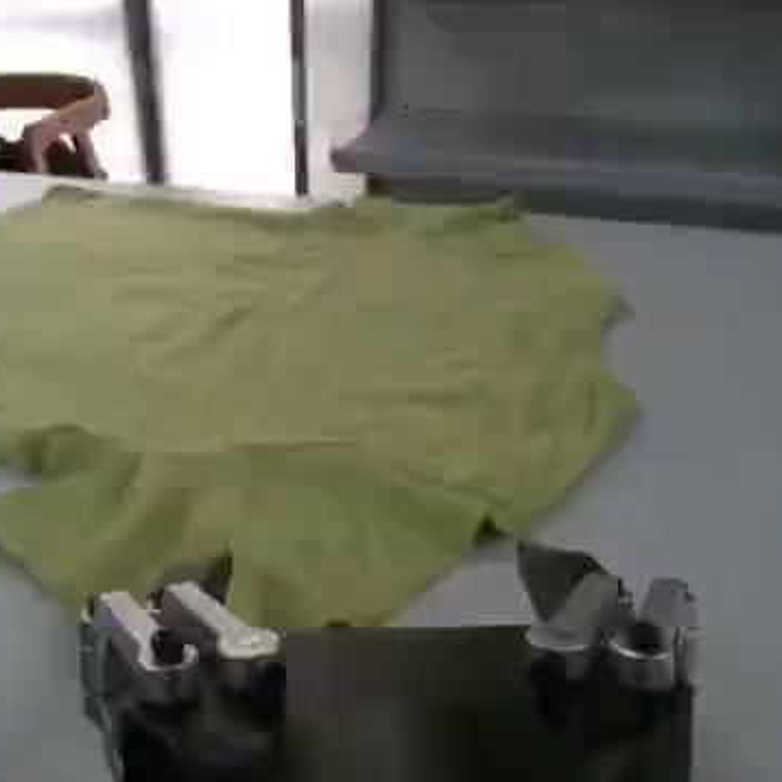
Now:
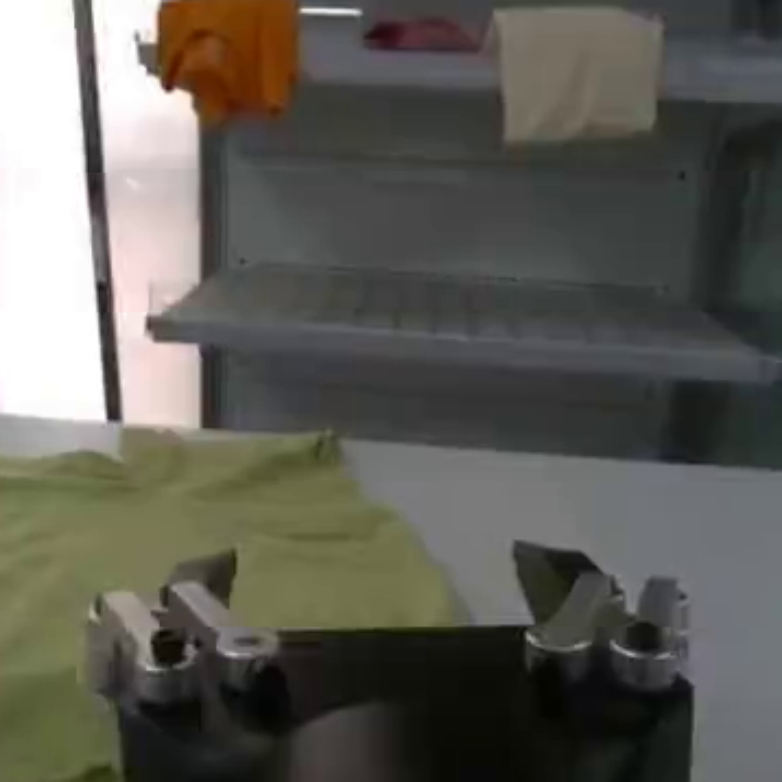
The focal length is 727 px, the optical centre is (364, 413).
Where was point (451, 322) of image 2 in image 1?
[609, 156]
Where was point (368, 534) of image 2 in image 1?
[551, 257]
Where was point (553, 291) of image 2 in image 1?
[714, 132]
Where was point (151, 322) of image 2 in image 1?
[333, 155]
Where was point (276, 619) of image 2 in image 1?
[492, 290]
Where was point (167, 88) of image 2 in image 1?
out of view
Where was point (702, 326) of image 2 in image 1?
out of view
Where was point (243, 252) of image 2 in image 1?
[411, 97]
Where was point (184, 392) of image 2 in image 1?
hidden
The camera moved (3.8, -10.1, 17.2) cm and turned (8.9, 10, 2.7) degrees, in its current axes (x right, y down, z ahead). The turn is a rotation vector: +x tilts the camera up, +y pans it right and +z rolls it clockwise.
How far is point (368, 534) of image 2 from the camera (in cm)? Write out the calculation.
In image 1: (551, 257)
Lens distortion: small
Without the rotation = (551, 257) rotated by (-8.9, -10, -2.7) degrees = (413, 370)
Shift in y = 370 - 534 = -164 px
Pixels from centre = 370 - 413 = -43 px
Depth = (focal length * move down - pixels from centre * move ahead) / shift = (727 * (-10.1) - (-43) * 17.2) / (-164) = (-7342.7 - (-739.6)) / (-164) = -6603.1 / (-164) = 40.3 cm
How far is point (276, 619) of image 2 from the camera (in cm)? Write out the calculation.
In image 1: (492, 290)
Lens distortion: small
Without the rotation = (492, 290) rotated by (-8.9, -10, -2.7) degrees = (360, 403)
Shift in y = 403 - 619 = -216 px
Pixels from centre = 403 - 413 = -10 px
Depth = (focal length * move down - pixels from centre * move ahead) / shift = (727 * (-10.1) - (-10) * 17.2) / (-216) = (-7342.7 - (-172)) / (-216) = -7170.7 / (-216) = 33.2 cm
